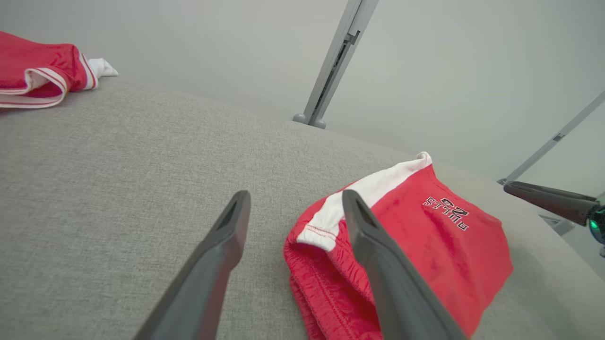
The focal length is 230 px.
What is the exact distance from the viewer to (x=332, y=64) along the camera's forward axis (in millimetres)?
648

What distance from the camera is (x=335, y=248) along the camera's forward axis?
0.482 ft

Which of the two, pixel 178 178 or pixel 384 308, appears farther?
pixel 178 178

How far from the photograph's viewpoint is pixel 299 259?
15.4cm

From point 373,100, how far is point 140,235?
708 millimetres

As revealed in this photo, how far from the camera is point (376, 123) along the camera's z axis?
791 millimetres

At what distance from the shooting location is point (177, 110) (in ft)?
0.975

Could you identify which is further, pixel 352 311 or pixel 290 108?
pixel 290 108

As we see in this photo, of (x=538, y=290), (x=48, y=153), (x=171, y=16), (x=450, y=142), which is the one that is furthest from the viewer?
(x=450, y=142)

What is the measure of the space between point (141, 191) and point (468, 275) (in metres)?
0.301

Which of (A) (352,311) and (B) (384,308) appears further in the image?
(A) (352,311)

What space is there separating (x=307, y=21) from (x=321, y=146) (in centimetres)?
38.8

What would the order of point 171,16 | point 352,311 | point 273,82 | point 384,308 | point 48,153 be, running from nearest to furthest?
point 384,308
point 352,311
point 48,153
point 171,16
point 273,82

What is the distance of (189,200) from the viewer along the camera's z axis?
0.640 feet

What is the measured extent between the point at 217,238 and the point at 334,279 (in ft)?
0.338

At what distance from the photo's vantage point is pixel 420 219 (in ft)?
0.887

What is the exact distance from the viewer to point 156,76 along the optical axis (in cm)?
61.4

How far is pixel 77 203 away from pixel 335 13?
24.00 inches

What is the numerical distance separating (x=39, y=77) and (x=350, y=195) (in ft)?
1.019

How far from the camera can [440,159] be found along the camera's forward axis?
3.065ft

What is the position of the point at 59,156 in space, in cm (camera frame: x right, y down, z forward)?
(-19.9, -0.6, 18.5)

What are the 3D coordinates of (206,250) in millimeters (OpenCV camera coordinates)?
(-29, 27, 73)

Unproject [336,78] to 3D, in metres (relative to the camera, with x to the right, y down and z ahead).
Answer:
(0.104, -0.243, 0.673)
